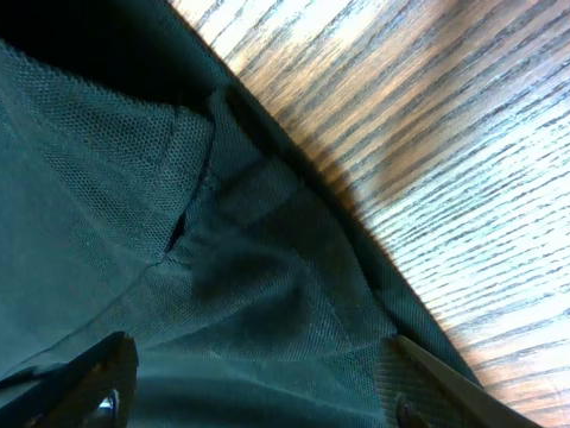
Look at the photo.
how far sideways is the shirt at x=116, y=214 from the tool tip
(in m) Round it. Left: 0.04m
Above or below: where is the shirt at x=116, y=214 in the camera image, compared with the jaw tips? Above
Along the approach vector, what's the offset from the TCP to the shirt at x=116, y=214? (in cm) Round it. 4cm
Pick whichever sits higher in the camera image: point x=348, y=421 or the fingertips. The fingertips
